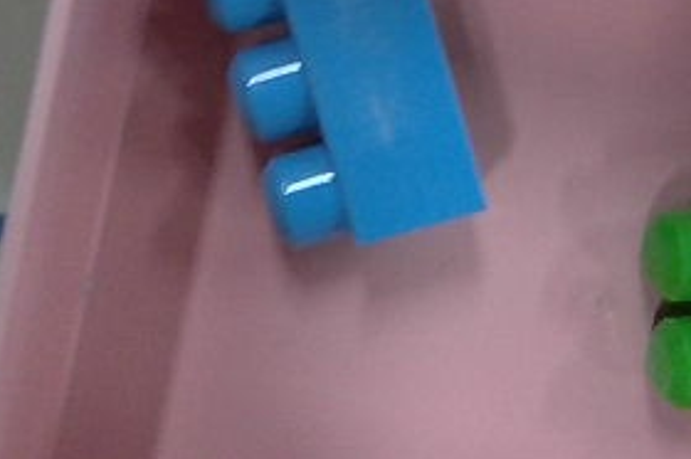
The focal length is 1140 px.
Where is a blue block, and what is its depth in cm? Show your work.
Pixel: (359, 75)
Edges: (239, 100), (438, 41)
Size in pixels = sqrt((438 - 239)^2 + (100 - 41)^2) = 208 px
Real size ≈ 5.8 cm
Distance from the camera = focal length * real size / size in pixels = 1140 * 5.8 / 208 = 31.8 cm
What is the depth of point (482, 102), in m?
0.363
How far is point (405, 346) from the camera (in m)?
0.364
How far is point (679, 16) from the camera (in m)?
0.370
